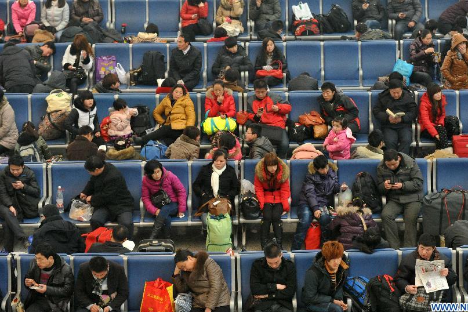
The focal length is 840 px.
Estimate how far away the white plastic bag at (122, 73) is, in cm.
1321.9
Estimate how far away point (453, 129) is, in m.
11.727
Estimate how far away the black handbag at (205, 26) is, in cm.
1447.7
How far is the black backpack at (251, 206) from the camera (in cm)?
1012.5
